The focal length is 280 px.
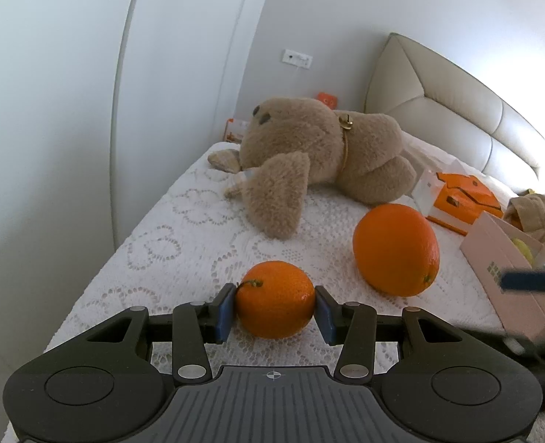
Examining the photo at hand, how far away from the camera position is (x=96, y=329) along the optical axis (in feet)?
0.23

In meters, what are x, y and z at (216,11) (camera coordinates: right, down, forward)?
(-0.186, -0.705, 0.706)

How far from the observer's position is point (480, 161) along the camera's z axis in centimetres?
134.1

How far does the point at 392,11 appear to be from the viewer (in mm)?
1169

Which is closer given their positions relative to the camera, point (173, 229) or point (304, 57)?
point (173, 229)

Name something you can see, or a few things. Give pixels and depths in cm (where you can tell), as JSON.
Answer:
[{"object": "lace cover", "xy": [169, 240]}, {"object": "big orange", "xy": [396, 249], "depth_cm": 17.9}, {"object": "plush bear", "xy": [320, 155], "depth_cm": 26.5}]

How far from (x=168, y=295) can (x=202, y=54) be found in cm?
85.9

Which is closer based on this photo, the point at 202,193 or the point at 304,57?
the point at 202,193

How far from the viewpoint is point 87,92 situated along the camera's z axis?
1.089 feet

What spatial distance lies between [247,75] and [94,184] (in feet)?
4.42

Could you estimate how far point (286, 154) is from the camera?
9.63 inches

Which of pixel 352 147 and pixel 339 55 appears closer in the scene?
pixel 352 147

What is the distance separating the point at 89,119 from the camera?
36.4 centimetres

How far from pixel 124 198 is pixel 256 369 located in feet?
2.07

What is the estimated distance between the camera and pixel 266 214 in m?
0.22

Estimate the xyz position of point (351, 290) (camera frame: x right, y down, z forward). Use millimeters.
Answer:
(59, 52, 194)

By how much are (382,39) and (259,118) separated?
1.55 m

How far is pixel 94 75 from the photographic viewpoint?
330 mm
